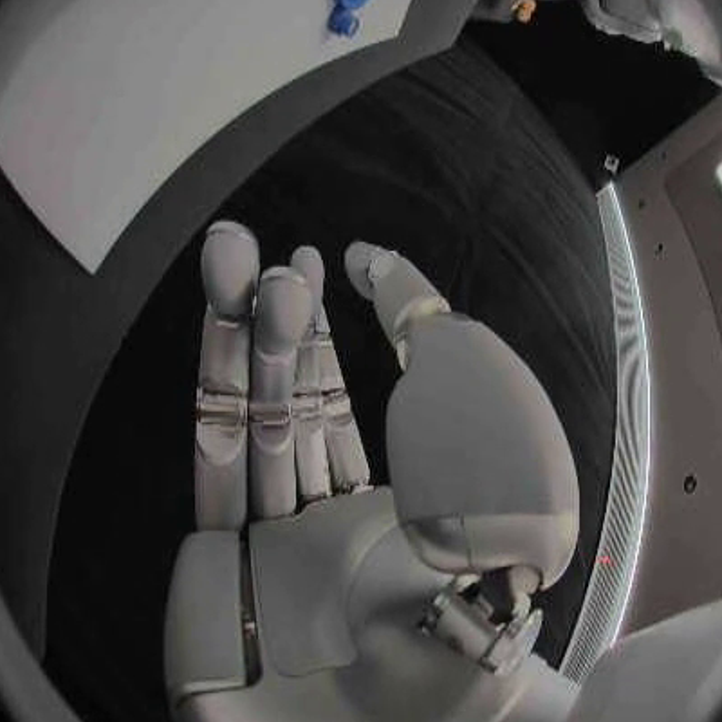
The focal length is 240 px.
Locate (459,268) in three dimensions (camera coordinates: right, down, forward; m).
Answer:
(0.323, -0.244, 0.740)

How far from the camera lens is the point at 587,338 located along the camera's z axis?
103.4cm

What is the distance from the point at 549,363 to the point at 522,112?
6.444 ft

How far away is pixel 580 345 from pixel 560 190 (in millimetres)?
1125

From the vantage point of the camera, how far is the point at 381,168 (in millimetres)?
697

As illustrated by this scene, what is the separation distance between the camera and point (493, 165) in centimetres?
97.7

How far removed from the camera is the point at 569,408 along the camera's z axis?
861 millimetres

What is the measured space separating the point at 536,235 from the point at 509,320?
57.6 cm

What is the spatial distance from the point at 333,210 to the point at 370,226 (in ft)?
0.368

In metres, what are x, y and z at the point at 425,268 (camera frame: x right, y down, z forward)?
(0.189, -0.221, 0.688)

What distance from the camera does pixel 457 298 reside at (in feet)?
2.350

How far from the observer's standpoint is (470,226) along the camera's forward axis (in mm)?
799

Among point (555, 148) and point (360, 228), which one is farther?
point (555, 148)

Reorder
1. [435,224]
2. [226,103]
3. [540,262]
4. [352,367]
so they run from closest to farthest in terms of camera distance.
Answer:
[226,103]
[352,367]
[435,224]
[540,262]

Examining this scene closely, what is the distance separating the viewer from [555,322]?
0.918 meters

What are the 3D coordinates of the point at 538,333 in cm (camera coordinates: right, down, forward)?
(74.1, -8.9, 85.4)

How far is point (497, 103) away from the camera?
1.232 metres

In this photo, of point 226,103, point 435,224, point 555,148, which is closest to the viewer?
point 226,103

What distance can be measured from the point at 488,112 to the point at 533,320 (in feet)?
3.902

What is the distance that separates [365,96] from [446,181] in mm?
428

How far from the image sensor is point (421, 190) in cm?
74.2

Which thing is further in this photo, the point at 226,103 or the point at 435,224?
the point at 435,224

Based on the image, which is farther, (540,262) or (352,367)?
(540,262)
